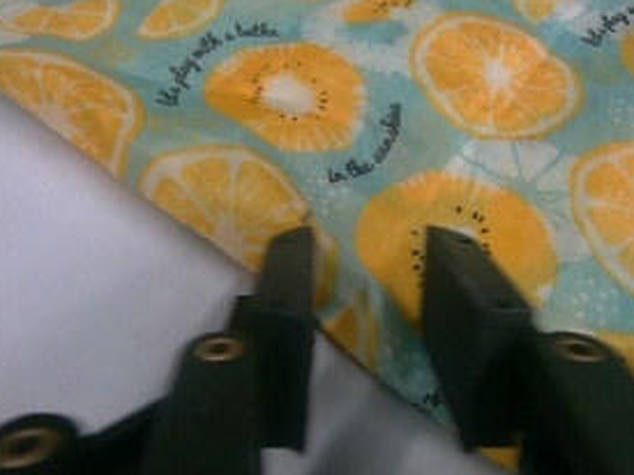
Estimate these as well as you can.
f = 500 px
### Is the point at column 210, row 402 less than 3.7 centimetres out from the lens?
no

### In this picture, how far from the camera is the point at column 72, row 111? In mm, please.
Looks like 130 millimetres.

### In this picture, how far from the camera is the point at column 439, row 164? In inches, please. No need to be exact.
Close to 5 inches.

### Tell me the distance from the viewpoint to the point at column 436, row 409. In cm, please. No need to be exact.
It's about 10 centimetres away.

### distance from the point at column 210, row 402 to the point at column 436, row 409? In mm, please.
I'd say 57 millimetres.

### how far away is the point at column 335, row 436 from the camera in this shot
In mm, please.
Maybe 99 millimetres.

